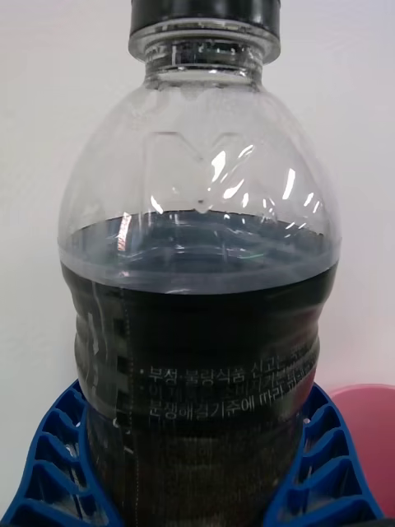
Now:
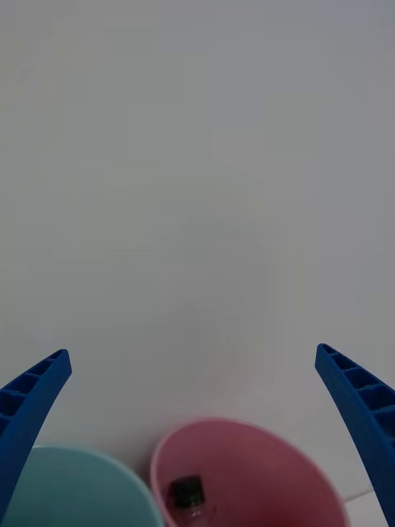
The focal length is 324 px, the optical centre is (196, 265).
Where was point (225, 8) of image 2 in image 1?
out of view
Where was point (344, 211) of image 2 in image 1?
out of view
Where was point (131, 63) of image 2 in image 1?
out of view
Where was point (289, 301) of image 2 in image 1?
out of view
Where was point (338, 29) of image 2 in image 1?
out of view
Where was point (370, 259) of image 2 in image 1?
out of view
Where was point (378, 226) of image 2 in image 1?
out of view
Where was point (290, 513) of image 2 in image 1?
out of view
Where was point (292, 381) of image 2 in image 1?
out of view
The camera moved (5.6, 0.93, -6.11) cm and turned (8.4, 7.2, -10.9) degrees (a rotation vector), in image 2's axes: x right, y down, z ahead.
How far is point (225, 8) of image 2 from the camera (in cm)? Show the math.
Match in image 1: out of view, so can't triangulate
Depth by eye ≈ 26.7 cm
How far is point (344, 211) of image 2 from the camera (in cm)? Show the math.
Match in image 1: out of view, so can't triangulate
Depth by eye ≈ 37.0 cm
